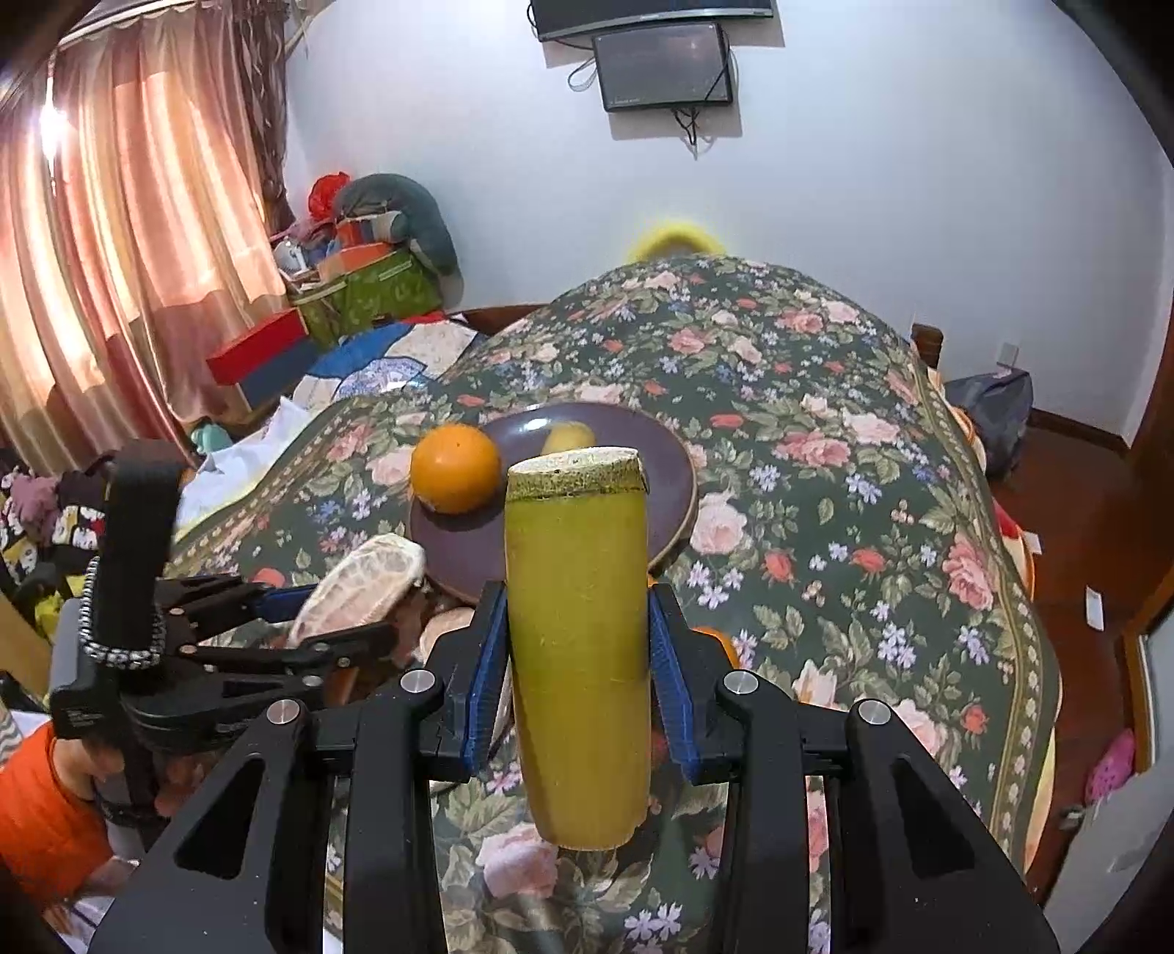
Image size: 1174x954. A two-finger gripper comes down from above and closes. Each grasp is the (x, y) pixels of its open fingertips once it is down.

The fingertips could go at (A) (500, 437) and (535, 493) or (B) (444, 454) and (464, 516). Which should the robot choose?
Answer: B

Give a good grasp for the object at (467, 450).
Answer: [[400, 496], [515, 462]]

